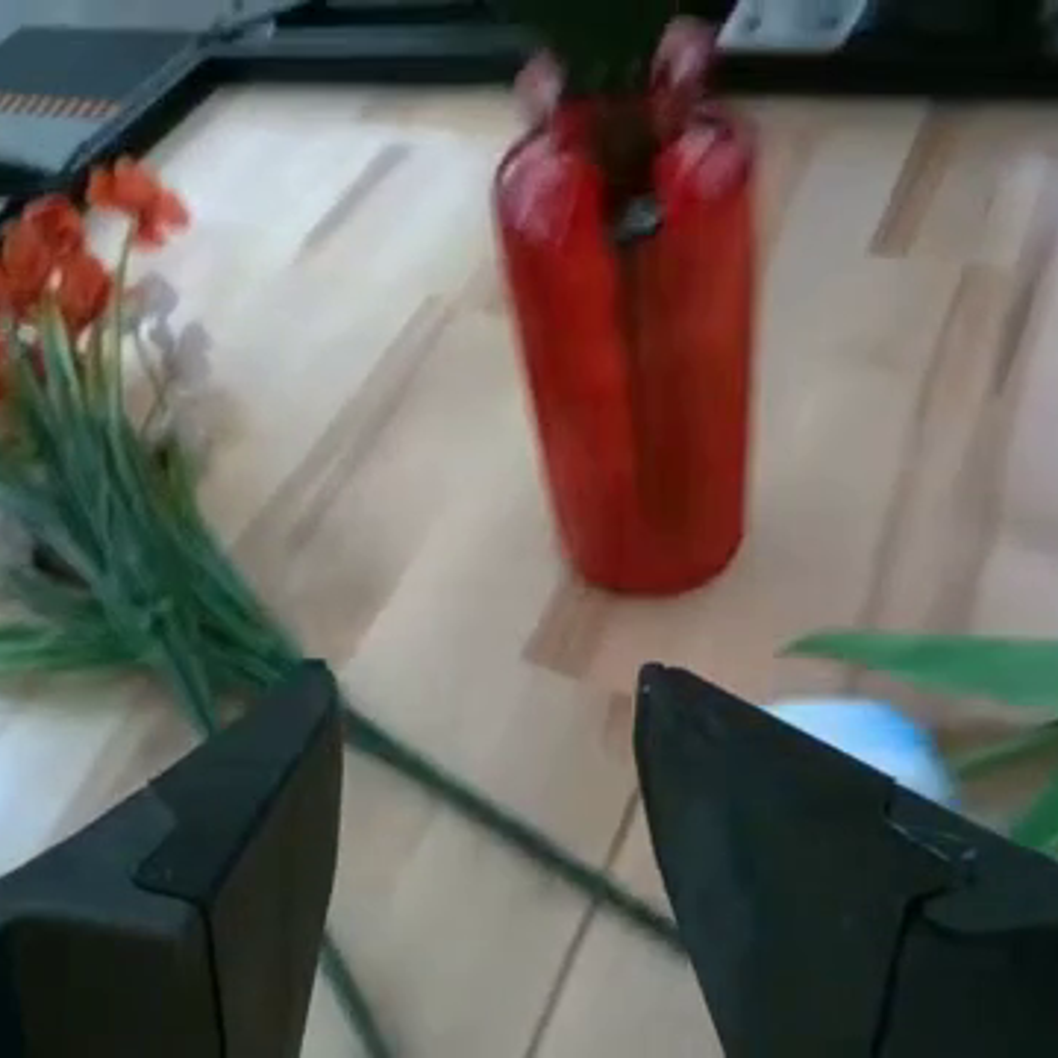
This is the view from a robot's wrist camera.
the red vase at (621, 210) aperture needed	4.9 cm.
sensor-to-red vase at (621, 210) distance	18.1 cm.
